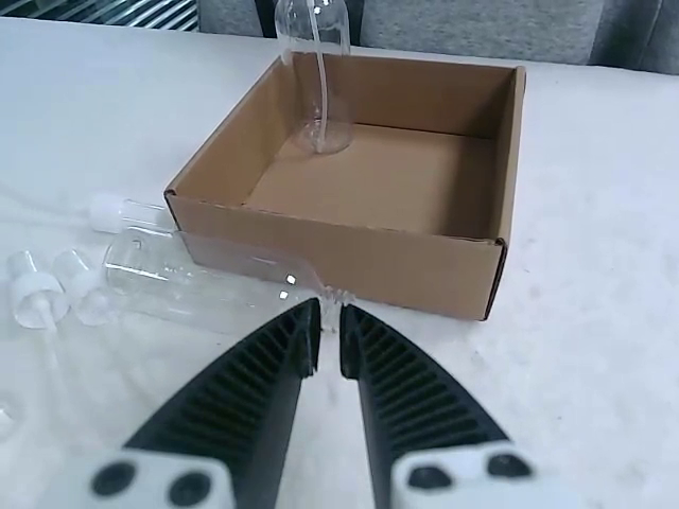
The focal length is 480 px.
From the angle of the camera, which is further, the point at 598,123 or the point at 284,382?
the point at 598,123

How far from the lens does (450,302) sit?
238 mm

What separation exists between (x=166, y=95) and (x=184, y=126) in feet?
0.19

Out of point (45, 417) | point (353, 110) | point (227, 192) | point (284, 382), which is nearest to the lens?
point (284, 382)

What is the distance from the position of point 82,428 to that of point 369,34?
17.37 inches

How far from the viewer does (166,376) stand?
0.708 feet

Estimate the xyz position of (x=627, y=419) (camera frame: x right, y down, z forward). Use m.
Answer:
(0.126, 0.075, 0.217)

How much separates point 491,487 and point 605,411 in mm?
180

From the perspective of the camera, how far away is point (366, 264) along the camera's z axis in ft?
0.76

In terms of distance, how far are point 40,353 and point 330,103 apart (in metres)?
0.23

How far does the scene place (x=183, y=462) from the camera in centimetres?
7.5

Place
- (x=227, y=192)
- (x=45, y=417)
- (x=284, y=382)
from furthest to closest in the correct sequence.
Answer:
(x=227, y=192), (x=45, y=417), (x=284, y=382)

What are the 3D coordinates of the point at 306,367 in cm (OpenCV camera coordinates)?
(-1.1, 2.9, 12.4)

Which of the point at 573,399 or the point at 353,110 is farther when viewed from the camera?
the point at 353,110

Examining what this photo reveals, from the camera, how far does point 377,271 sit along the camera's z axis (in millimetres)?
235

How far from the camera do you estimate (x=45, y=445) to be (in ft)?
0.64

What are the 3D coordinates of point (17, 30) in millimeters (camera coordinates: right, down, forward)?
(-365, -247, 521)

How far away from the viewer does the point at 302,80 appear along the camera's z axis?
1.111ft

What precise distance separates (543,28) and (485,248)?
33.2 centimetres

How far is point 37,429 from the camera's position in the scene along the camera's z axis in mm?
201

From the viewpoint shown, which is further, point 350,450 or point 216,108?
point 216,108

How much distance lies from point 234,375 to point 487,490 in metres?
0.06

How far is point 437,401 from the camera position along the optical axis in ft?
0.32
